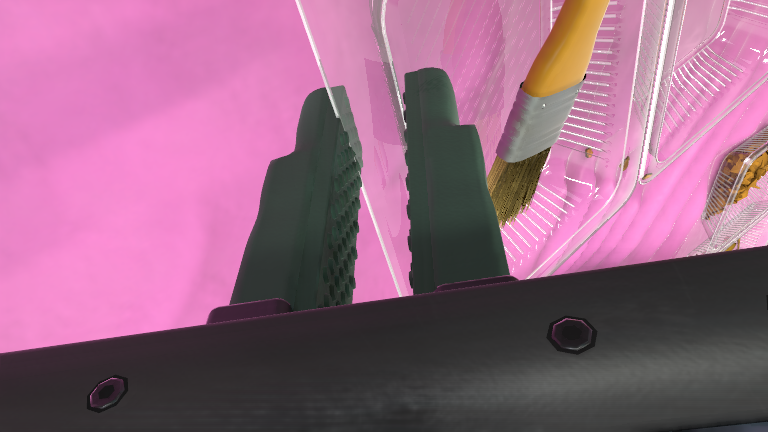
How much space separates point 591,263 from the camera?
0.456m

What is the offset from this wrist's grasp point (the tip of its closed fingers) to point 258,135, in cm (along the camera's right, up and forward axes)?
(-4.4, 0.2, 5.8)

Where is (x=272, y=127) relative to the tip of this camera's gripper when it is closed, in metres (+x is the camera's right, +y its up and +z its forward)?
(-0.039, 0.005, 0.060)

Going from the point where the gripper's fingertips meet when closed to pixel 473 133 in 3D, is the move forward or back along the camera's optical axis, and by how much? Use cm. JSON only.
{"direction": "back", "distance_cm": 3.5}

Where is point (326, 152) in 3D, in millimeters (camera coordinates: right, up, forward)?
(-12, 13, 122)

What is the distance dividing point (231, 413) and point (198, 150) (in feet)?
0.492

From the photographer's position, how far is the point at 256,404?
0.200 feet

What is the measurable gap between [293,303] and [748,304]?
0.059 meters

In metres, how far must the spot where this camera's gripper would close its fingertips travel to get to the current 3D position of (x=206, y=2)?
0.067

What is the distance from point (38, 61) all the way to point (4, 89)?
1.1 centimetres

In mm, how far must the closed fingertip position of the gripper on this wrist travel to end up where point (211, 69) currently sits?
67

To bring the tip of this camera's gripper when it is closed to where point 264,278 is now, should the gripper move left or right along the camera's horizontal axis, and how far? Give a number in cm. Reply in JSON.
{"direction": "left", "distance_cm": 1.9}

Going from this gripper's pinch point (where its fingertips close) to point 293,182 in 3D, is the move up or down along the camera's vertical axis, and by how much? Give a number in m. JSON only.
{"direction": "down", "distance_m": 0.020}

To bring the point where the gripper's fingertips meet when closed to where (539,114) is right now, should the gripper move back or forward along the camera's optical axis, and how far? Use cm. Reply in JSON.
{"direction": "forward", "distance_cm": 4.1}

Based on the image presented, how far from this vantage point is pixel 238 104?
7.79 inches

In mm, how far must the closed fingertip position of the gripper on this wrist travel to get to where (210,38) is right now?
66

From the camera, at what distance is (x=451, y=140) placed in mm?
114

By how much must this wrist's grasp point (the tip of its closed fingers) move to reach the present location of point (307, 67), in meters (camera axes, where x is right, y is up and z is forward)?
(-0.026, 0.026, 0.057)

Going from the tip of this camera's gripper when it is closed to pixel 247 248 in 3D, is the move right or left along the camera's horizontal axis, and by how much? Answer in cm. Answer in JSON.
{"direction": "left", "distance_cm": 2.3}

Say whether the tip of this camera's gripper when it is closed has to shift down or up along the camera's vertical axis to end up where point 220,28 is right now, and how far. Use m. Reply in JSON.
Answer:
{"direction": "up", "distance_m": 0.031}
